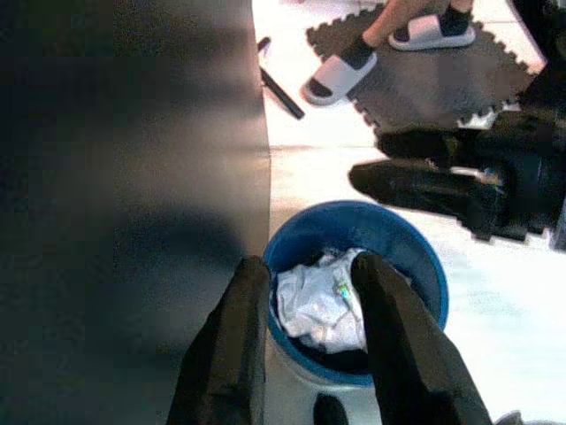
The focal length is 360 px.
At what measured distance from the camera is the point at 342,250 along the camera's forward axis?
0.72 meters

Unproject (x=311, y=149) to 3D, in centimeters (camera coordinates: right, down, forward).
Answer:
(6.5, -15.7, 92.7)

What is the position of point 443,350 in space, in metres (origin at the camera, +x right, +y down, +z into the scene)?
(0.030, 0.027, 0.069)

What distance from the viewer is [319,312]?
0.64 meters

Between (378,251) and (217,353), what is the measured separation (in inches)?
25.04

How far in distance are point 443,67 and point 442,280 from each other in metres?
0.75

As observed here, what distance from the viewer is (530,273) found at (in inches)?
30.91

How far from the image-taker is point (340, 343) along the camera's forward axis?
2.065ft

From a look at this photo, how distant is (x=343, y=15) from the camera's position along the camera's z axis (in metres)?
1.16

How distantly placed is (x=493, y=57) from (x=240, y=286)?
125.4 cm

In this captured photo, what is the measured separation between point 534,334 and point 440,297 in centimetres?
35.3

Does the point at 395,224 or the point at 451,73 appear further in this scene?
the point at 451,73

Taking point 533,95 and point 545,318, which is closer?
point 545,318

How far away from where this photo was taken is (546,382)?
2.259 ft

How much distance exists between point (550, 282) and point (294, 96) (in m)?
0.77

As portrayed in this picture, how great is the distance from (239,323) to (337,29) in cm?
121.0

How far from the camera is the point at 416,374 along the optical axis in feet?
0.21

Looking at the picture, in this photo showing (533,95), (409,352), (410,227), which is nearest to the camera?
(409,352)

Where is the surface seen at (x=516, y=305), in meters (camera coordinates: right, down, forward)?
(0.484, 0.200, 0.754)

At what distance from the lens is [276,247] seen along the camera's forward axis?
580 millimetres

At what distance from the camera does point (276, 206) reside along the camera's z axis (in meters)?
0.85

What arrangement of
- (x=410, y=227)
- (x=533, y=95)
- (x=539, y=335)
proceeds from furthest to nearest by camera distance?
(x=533, y=95) > (x=539, y=335) > (x=410, y=227)

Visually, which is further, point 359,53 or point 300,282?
point 359,53
